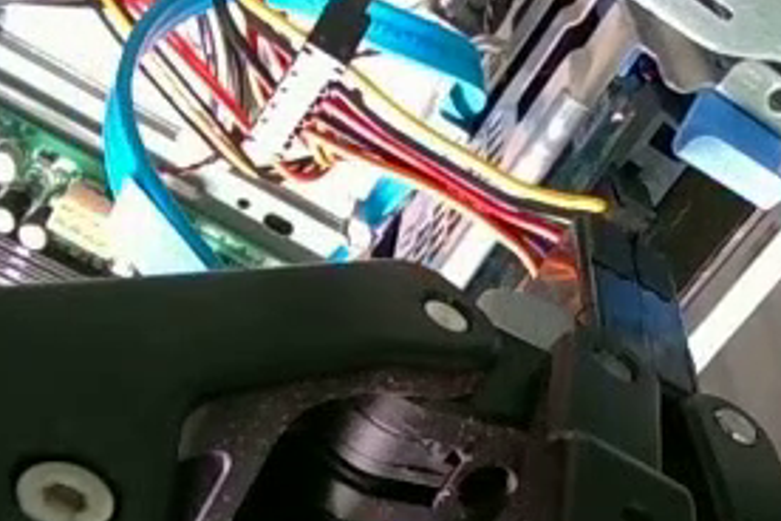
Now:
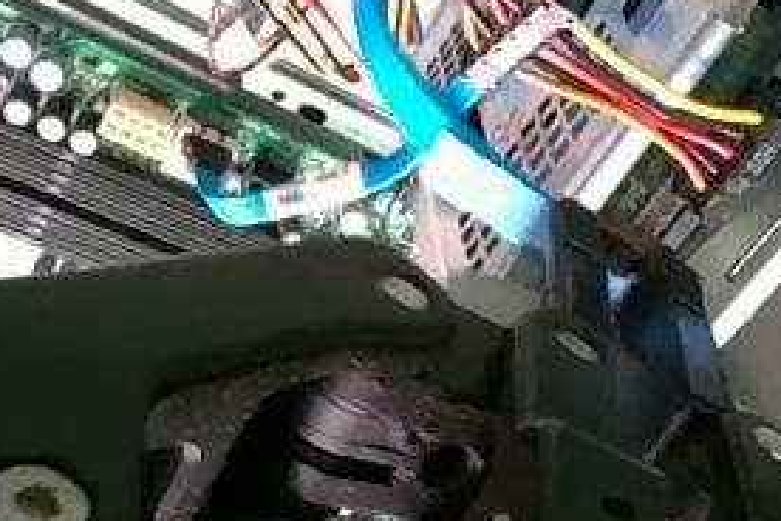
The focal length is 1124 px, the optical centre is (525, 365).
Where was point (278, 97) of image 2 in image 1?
[243, 205]
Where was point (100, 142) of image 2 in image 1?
[49, 237]
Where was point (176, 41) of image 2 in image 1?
hidden
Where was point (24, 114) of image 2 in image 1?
out of view
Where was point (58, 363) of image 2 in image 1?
on the gripper
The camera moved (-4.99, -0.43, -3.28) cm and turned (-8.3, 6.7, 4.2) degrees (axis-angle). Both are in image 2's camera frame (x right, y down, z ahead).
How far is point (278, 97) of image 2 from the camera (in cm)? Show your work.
Match in image 1: (243, 205)
Lens distortion: small
Corrected for the turn = (243, 205) rotated by (8.3, -6.7, -4.2) degrees = (69, 52)
Shift in x = 69 − 278 = -209 px
Pixels from centre = 69 − 525 = -456 px
Depth = (focal length × move right − pixels from centre × move ahead) ÷ shift = (1124 × (-4.99) − (-456) × (-3.28)) ÷ (-209) = (-5608.76 − 1495.68) ÷ (-209) = -7104.44 ÷ (-209) = 34.0 cm
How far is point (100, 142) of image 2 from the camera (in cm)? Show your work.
Match in image 1: (49, 237)
Lens distortion: small
Corrected for the turn = (49, 237) rotated by (8.3, -6.7, -4.2) degrees = (-146, 99)
Shift in x = -146 − 100 = -246 px
Pixels from centre = -146 − 525 = -671 px
Depth = (focal length × move right − pixels from centre × move ahead) ÷ shift = (1124 × (-4.99) − (-671) × (-3.28)) ÷ (-246) = (-5608.76 − 2200.88) ÷ (-246) = -7809.64 ÷ (-246) = 31.7 cm
